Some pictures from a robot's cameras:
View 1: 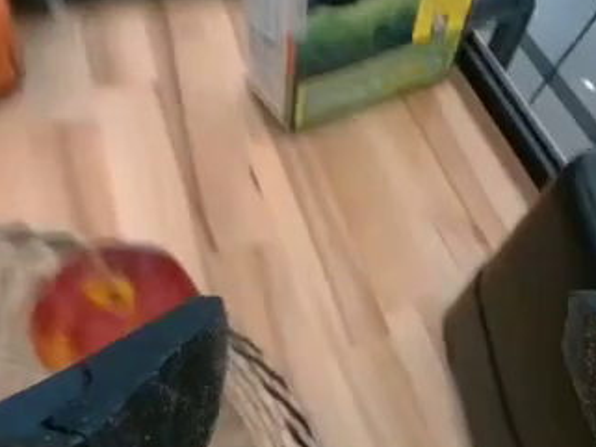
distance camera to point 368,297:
0.372 metres
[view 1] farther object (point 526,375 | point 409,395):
point 409,395
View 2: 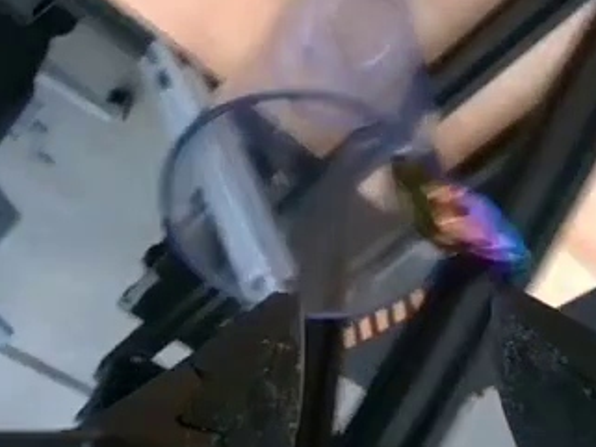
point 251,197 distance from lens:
0.281 metres
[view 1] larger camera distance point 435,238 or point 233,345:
point 435,238
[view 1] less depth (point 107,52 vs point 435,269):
point 435,269
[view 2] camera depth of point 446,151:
0.325 metres
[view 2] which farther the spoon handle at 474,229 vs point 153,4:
point 153,4
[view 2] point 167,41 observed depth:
0.306 metres
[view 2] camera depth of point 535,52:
0.278 metres
